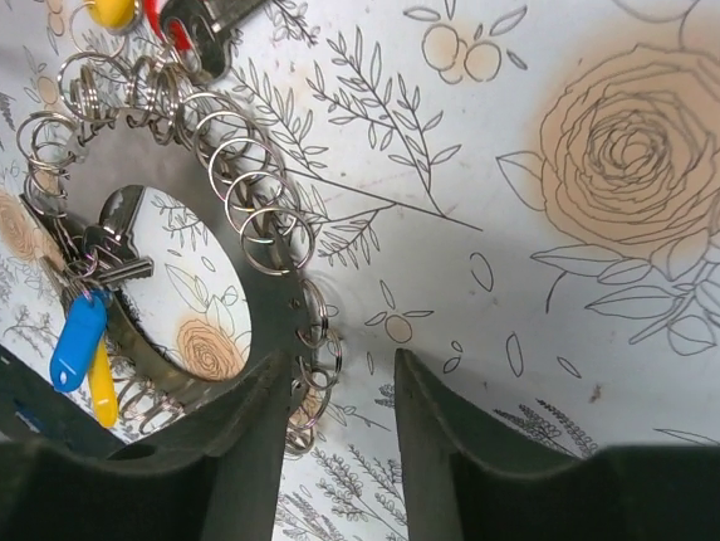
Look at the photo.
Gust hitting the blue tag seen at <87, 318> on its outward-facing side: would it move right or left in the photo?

right

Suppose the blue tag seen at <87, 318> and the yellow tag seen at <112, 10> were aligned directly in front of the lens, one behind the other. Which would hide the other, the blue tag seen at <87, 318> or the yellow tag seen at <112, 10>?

the yellow tag

